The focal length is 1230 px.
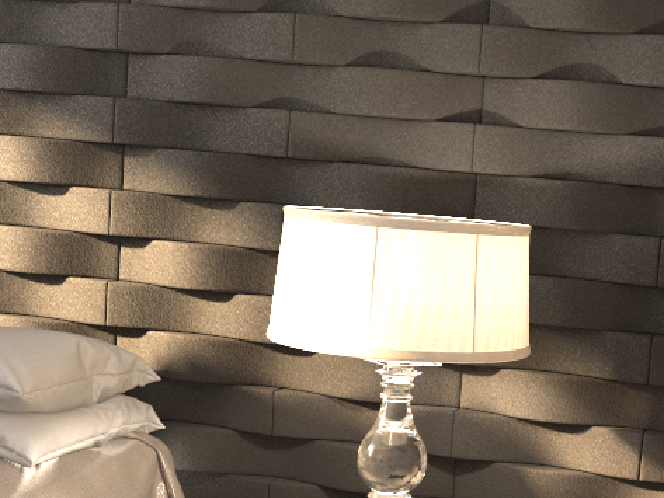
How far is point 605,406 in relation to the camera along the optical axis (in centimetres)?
247

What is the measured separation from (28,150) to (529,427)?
4.12 ft

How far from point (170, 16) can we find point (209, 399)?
83 cm

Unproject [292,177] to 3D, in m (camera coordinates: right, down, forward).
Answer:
(-0.08, -0.15, 2.72)

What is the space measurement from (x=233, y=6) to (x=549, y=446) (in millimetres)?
1138

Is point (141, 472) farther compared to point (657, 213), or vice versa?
point (141, 472)

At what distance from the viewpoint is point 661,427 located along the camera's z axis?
2.45 m

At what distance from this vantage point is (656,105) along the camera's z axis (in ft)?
8.00

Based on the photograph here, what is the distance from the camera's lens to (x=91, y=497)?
2.41m

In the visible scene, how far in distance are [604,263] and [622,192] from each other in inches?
5.8

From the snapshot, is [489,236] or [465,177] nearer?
[489,236]

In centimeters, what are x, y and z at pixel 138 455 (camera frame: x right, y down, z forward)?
(-39, 43, 263)

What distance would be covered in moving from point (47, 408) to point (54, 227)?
0.56 m

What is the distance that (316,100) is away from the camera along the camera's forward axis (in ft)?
8.82

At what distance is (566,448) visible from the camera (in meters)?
2.51

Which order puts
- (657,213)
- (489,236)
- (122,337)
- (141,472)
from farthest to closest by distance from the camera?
(122,337) > (141,472) > (657,213) > (489,236)

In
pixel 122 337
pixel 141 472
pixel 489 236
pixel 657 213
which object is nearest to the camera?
pixel 489 236

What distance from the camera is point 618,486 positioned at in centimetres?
248

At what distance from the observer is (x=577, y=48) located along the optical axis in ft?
8.17

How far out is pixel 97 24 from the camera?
111 inches

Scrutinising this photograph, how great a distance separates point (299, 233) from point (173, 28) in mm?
874

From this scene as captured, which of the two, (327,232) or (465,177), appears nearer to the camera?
(327,232)

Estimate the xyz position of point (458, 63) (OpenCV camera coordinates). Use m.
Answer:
(0.26, -0.38, 2.55)
